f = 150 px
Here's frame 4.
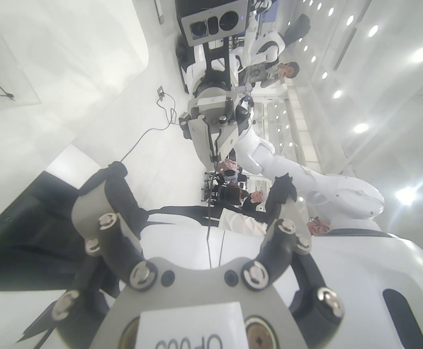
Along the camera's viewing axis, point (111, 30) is 0.30 m out.
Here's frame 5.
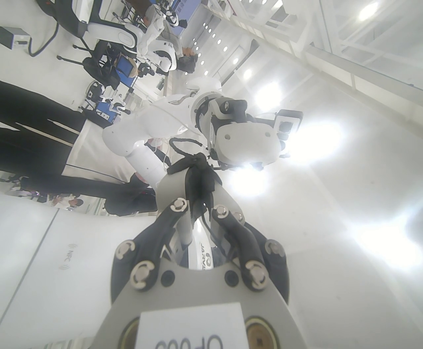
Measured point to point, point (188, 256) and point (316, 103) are 5.83 m apart.
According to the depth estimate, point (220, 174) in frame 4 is 4.25 m from the camera.
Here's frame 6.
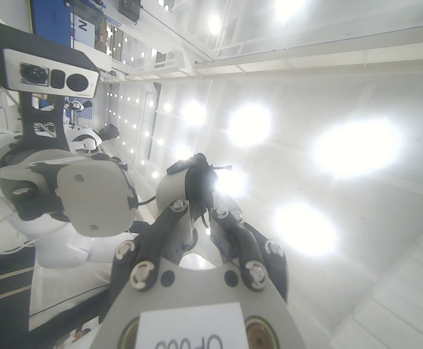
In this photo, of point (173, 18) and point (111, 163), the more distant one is point (173, 18).
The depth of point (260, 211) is 4.68 m.
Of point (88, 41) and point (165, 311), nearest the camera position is point (165, 311).
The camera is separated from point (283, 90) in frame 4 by 5.76 m.
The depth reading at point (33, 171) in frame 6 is 0.11 m.
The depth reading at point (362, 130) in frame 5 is 3.71 m.
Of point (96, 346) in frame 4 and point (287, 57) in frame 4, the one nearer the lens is point (96, 346) in frame 4.
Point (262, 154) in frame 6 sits 4.65 m from the camera.
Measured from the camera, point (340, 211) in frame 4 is 0.38 m away.
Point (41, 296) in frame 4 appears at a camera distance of 0.47 m.
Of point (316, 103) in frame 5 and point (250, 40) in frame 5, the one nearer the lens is point (316, 103) in frame 5.
